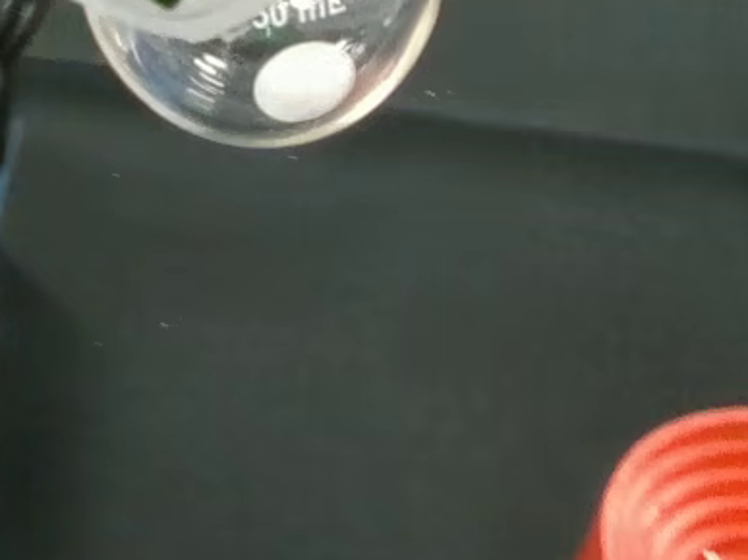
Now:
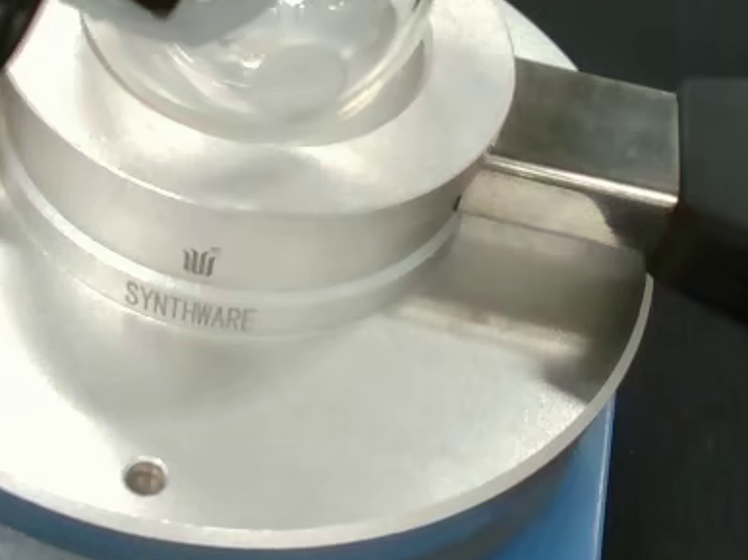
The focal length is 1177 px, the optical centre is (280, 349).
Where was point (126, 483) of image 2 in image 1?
out of view
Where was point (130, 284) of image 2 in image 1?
out of view
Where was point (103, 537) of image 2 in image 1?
out of view
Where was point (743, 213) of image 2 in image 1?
out of view
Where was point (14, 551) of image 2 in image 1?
out of view
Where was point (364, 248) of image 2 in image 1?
out of view
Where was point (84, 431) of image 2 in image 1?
out of view
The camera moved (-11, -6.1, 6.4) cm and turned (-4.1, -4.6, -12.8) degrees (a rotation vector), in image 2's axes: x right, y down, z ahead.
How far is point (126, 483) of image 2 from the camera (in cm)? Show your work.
Same point in image 1: out of view, so can't triangulate
Estimated depth ≈ 15.9 cm
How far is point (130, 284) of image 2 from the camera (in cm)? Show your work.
Same point in image 1: out of view, so can't triangulate
Estimated depth ≈ 17.0 cm
